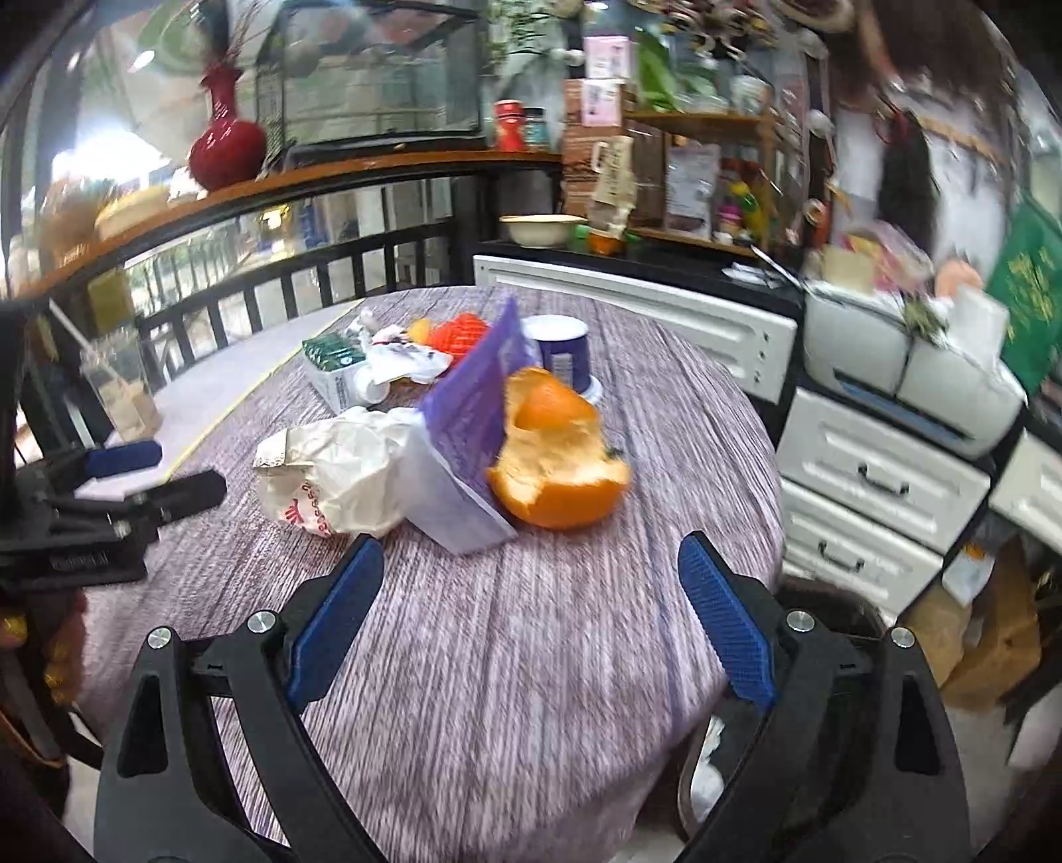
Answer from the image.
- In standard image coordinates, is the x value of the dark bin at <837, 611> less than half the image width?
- no
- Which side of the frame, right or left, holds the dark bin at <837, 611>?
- right
